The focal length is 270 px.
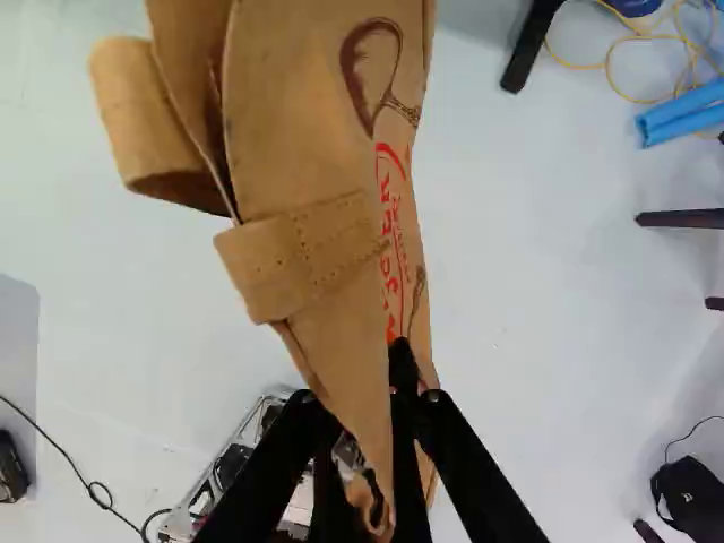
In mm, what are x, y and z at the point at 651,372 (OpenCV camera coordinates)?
(1049, 337, 988)

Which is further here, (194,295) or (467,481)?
(194,295)

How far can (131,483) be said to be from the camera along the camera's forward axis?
3.806ft

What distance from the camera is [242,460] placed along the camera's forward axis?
0.71 metres

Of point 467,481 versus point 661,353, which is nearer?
point 467,481

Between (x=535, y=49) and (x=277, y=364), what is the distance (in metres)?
1.33

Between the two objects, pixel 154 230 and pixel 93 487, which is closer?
pixel 154 230

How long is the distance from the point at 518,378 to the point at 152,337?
1397mm

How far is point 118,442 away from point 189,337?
610 mm

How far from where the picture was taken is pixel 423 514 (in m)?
0.08

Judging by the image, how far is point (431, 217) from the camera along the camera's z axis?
2.985 feet

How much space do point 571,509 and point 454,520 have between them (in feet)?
1.64

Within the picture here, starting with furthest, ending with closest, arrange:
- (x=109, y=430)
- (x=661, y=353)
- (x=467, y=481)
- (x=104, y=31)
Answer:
(x=109, y=430) → (x=661, y=353) → (x=104, y=31) → (x=467, y=481)

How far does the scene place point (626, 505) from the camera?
109.8 cm

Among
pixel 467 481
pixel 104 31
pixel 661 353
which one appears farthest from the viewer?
pixel 661 353

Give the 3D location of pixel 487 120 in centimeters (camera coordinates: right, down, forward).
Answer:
(36.2, -50.8, 84.4)

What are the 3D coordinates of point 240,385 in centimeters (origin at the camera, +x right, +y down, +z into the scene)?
(-51.3, 40.1, 106.4)

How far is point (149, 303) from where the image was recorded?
1010 mm

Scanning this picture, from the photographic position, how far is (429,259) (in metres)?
0.93

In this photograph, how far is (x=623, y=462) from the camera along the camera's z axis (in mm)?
1062

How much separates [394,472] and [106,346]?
4.661 ft

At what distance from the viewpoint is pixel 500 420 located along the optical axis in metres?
1.04

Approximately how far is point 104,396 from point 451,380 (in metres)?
1.39
